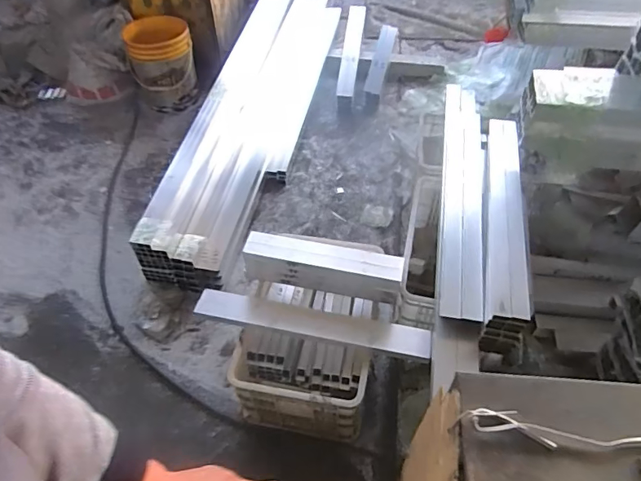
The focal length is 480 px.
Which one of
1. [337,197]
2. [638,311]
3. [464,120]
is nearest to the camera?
[638,311]

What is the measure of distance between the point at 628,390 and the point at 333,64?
6.774ft

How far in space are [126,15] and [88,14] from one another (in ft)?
1.192

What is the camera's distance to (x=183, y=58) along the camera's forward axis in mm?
2122

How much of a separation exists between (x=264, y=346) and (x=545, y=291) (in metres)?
0.838

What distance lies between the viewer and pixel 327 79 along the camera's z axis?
232.8 centimetres

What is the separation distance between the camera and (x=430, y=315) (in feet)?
4.372

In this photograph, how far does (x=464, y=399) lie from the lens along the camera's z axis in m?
0.626

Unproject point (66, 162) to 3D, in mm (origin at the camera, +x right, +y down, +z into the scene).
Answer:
(-1095, -336, 2075)

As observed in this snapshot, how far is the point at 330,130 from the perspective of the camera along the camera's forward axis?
2.166 meters

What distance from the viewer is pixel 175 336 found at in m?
1.551

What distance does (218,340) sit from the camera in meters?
1.532

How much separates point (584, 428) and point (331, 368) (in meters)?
0.739

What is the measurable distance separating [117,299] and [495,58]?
1984 mm

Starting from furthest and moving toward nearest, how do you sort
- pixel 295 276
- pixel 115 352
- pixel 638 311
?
pixel 115 352 → pixel 295 276 → pixel 638 311

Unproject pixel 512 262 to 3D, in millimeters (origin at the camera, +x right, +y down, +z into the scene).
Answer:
(475, 55, 1191)

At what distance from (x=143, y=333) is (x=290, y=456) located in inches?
24.86

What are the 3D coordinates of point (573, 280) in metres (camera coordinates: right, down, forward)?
(0.758, 0.121, 1.441)

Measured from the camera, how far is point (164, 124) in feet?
7.574

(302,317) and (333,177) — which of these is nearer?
(302,317)

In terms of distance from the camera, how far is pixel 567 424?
595mm

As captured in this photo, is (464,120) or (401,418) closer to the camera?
(401,418)
